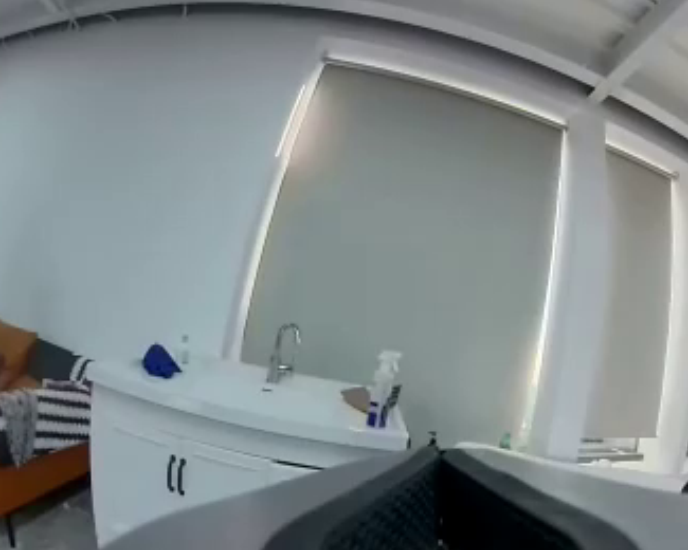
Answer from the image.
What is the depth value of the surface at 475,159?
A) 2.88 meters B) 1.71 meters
B
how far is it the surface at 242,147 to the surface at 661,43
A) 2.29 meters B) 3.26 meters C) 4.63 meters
A
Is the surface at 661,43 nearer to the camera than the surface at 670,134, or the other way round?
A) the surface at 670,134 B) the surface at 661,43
B
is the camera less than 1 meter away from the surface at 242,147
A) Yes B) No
B
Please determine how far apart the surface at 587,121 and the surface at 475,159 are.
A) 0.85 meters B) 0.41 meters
A
